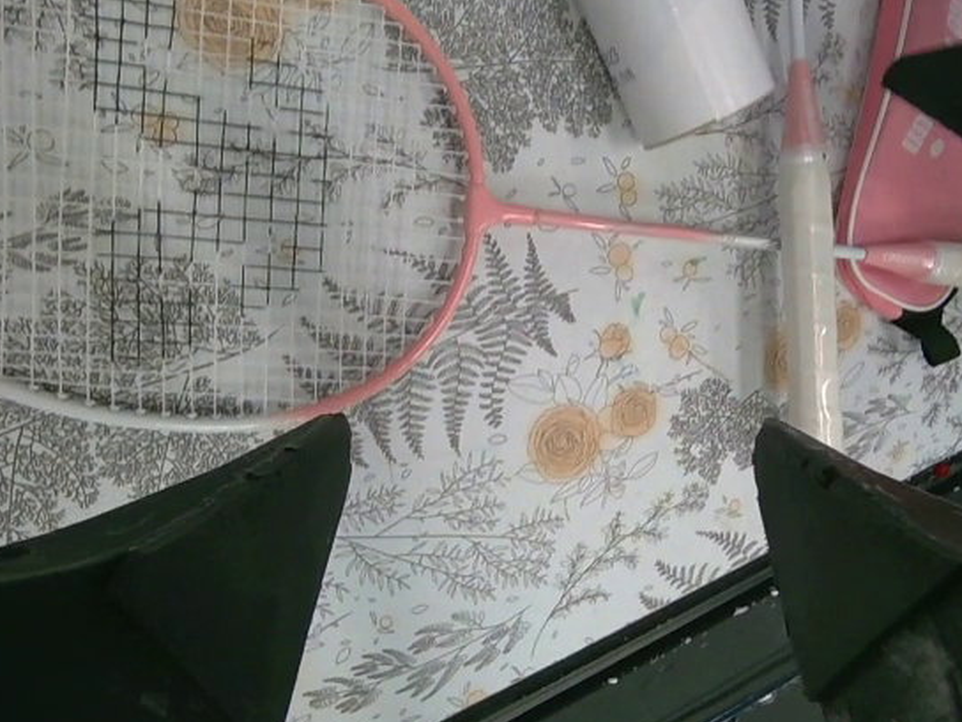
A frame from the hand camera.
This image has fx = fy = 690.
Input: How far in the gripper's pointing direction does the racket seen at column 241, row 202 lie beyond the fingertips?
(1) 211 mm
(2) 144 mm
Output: (2) 144 mm
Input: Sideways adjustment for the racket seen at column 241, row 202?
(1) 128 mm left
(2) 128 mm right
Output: (1) 128 mm left
